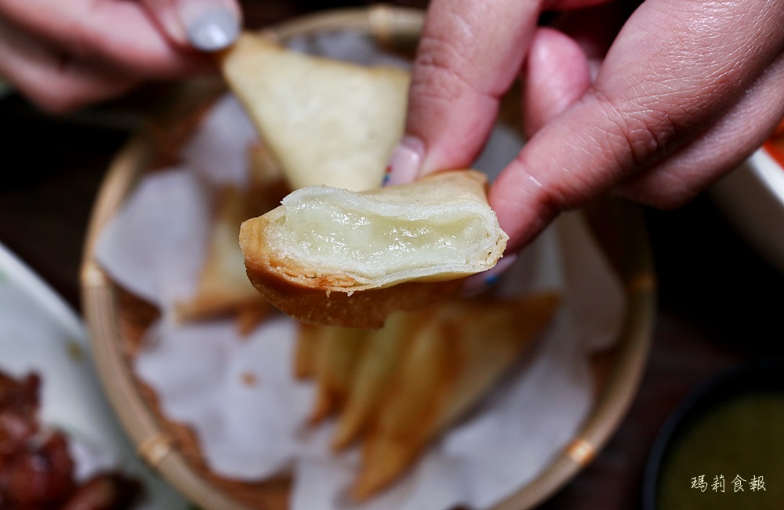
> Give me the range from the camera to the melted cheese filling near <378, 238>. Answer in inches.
Depth: 7.3 in.
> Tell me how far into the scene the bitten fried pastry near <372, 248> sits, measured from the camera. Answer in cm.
Estimated at 18.3 cm.
